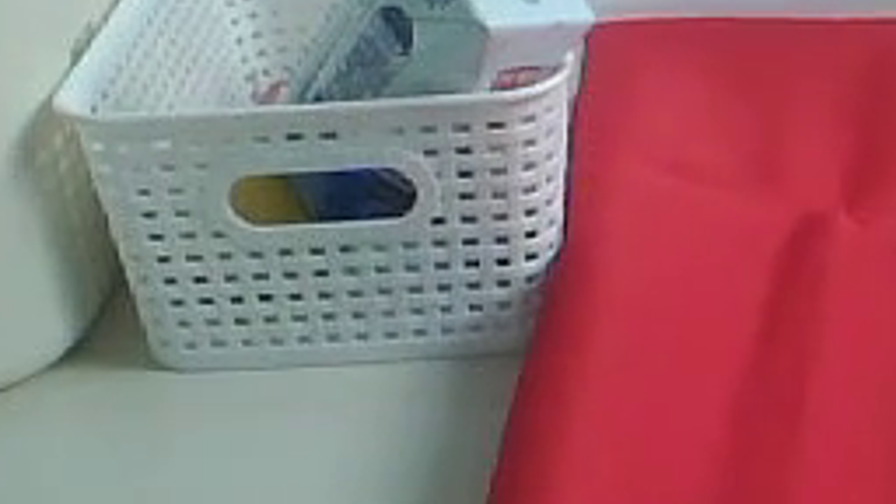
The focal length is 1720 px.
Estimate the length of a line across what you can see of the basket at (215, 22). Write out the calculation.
Actual span ≈ 13.5 cm
Edge pixels: (83, 135), (569, 109)
Span in the image = sqrt((569 - 83)^2 + (135 - 109)^2) = 487 px
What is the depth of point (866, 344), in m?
0.496
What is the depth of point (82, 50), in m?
0.519
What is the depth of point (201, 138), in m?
0.477
